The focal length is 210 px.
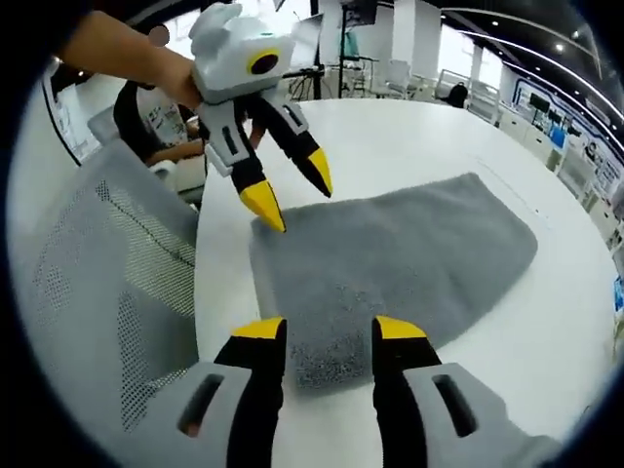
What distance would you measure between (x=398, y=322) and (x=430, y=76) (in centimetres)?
479.4

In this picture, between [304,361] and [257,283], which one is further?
[257,283]

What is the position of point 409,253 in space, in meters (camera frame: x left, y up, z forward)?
(-0.091, -0.028, 0.205)

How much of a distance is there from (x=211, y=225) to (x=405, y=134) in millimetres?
446

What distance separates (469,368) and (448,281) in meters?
0.095

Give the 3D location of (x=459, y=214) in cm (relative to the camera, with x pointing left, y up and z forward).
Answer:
(-19.2, 1.9, 24.5)

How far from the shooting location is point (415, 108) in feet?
2.054

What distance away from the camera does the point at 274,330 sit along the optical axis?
9.4 cm

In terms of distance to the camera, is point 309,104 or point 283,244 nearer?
point 283,244

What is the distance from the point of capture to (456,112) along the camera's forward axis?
2.321 feet

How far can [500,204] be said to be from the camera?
264mm

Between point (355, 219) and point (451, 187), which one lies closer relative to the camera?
point (355, 219)

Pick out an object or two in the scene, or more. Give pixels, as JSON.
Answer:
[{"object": "grey mesh chair", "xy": [107, 283]}]

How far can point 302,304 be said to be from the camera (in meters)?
0.171

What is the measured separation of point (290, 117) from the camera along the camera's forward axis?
17.9cm

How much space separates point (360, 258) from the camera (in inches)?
7.99

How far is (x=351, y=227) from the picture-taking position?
23.1 centimetres

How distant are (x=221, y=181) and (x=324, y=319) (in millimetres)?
261
